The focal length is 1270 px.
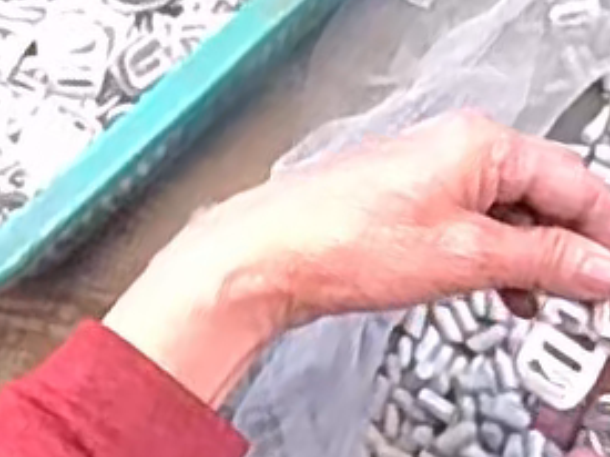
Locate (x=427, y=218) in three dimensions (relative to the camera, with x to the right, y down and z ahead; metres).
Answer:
(0.035, -0.003, 0.363)

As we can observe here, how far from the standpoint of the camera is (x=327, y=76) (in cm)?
63.9

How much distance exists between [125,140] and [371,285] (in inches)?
7.52

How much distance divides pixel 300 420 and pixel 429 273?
0.145 meters

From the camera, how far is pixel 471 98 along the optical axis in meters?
0.568

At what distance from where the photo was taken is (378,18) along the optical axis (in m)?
0.635

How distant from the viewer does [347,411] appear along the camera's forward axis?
0.513 metres

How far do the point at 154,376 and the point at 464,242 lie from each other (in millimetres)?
95

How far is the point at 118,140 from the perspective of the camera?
1.719ft

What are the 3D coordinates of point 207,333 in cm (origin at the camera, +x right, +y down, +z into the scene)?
(-2.7, 2.9, 35.8)

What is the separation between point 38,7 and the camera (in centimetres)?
61.9

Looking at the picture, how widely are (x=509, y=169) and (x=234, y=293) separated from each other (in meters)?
0.090

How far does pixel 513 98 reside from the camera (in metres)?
0.573

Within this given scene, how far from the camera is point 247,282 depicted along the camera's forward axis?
0.355m

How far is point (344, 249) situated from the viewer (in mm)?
358

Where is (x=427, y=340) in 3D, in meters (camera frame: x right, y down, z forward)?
(0.058, 0.054, 0.606)

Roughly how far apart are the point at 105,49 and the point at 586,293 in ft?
0.995

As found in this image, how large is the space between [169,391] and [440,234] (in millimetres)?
87
